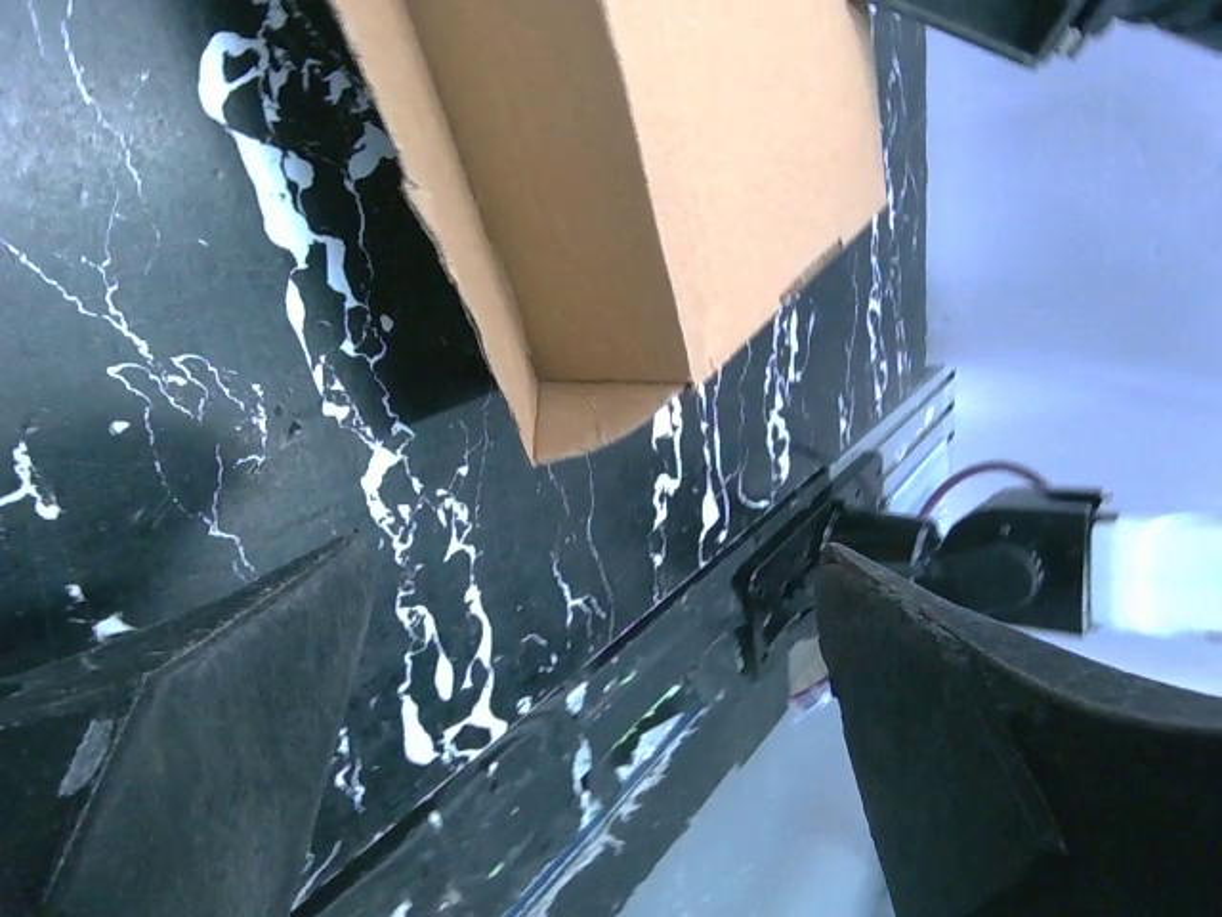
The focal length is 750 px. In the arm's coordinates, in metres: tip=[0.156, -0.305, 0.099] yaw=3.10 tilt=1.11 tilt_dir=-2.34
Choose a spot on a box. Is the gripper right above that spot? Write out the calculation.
Box: at (634, 170)
Where the gripper would land: (337, 507)
Gap right in the picture ~ 0.046 m
Gap up in the picture ~ 0.086 m
Picture right, in the arm's axes = (cos(yaw), sin(yaw)) = (cos(3.10), sin(3.10)) = (-0.999, 0.042)
Picture up, in the arm's axes = (-sin(yaw), cos(yaw)) = (-0.042, -0.999)
Move = gap right * picture right + gap up * picture up = 0.046 * (-0.999, 0.042) + 0.086 * (-0.042, -0.999) = (-0.050, -0.084) m
Target = tip + move = (0.156, -0.305) + (-0.050, -0.084) = (0.106, -0.389) m
Length of the move = sqrt((-0.050)**2 + (-0.084)**2) = 0.098 m
Lined up (within 0.02 m)? 0.098 >= 0.02, so no
